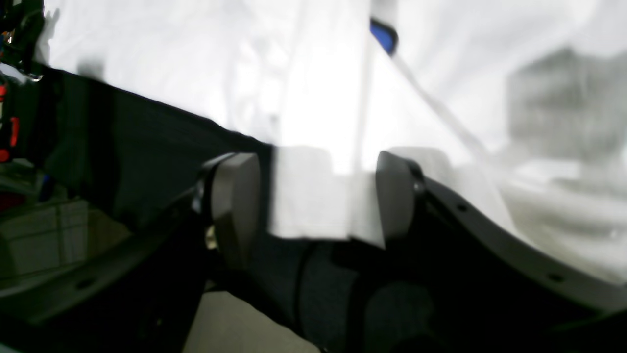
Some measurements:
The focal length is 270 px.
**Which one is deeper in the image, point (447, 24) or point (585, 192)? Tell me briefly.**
Comparing how far point (585, 192) and point (447, 24) are from the camera, the farther is point (447, 24).

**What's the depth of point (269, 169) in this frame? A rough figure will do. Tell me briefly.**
In camera coordinates, point (269, 169) has a depth of 176 mm.

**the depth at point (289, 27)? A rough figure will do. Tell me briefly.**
Relative to the camera, point (289, 27) sits at a depth of 155 mm.

